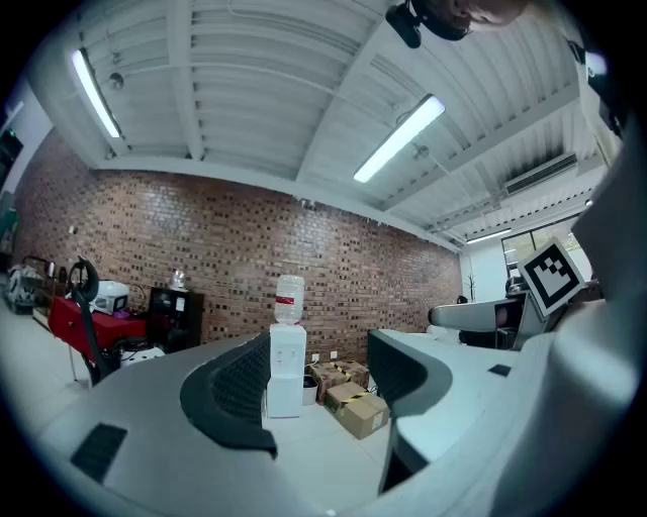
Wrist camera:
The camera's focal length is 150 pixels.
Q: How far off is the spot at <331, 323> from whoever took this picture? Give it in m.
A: Approximately 1.85 meters
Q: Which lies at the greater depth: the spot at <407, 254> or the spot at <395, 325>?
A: The spot at <407, 254>
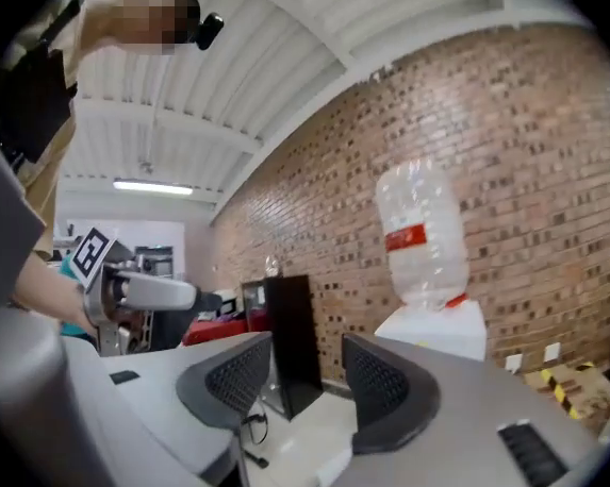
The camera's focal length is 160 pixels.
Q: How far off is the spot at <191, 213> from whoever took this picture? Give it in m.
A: Approximately 3.05 meters
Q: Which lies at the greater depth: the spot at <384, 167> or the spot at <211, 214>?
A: The spot at <211, 214>
